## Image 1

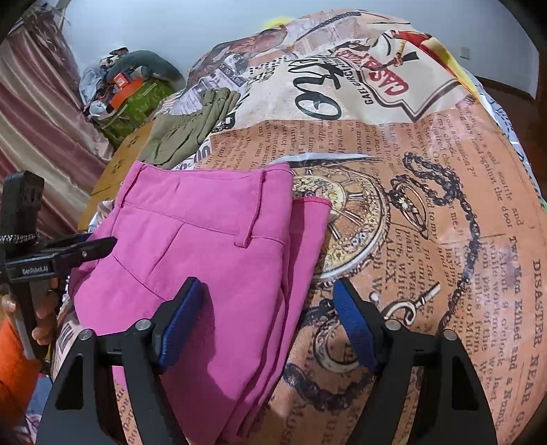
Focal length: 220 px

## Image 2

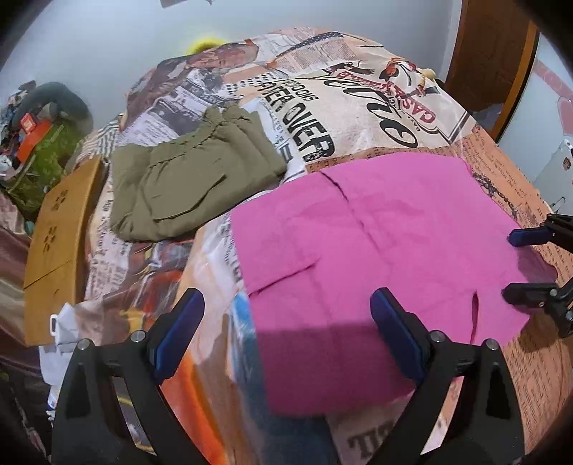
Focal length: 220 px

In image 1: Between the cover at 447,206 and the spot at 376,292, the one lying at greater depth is the cover at 447,206.
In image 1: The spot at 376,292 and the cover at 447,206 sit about 11.9 cm from each other.
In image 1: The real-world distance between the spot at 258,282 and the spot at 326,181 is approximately 11.3 cm.
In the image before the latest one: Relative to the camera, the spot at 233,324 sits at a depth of 9.8 cm.
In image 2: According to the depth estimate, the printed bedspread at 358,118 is 25.3 cm from the camera.
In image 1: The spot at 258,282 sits 10.8 cm from the camera.
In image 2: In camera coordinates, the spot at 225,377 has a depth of 12.7 cm.
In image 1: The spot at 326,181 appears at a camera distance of 18.2 cm.
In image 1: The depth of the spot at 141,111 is 117.9 cm.
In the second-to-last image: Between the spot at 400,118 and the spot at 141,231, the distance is 30.5 cm.
